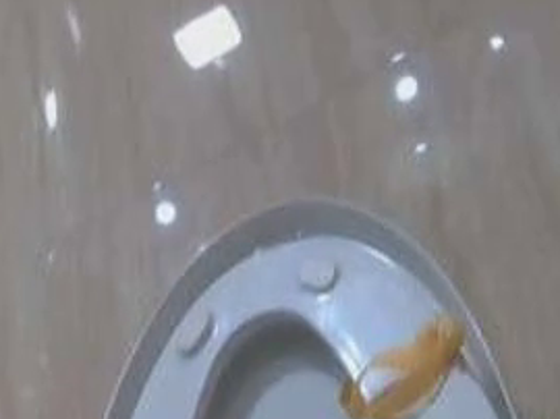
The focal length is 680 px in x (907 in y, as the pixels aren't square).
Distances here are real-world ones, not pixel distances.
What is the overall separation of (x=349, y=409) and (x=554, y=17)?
533 millimetres

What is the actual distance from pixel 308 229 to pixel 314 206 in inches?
0.75

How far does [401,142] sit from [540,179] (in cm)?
17.0

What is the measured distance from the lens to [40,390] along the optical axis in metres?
1.016

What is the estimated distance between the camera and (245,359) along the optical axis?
0.645 metres

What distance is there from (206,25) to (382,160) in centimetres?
35.2

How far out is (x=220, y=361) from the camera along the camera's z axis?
25.21 inches

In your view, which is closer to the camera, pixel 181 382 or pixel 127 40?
pixel 181 382

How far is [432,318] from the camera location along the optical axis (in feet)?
1.787

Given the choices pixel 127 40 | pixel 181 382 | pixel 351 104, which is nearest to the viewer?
pixel 181 382

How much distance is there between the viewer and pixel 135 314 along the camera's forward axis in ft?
3.273

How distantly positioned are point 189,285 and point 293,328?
0.476 feet

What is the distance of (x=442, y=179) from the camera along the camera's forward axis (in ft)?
2.942

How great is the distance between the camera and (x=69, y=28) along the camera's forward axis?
1.209m

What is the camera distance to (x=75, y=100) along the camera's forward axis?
115.9 centimetres

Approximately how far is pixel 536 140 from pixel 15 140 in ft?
2.793

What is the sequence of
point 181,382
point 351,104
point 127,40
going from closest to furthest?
1. point 181,382
2. point 351,104
3. point 127,40

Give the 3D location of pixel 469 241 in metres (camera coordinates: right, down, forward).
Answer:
(0.224, 0.031, 0.864)

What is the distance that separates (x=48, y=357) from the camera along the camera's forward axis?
1031 mm

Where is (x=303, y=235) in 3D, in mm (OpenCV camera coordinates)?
(21, 20, 679)

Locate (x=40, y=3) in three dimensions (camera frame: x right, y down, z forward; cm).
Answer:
(-46.4, -30.2, 125.7)

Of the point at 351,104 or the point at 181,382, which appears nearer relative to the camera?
the point at 181,382
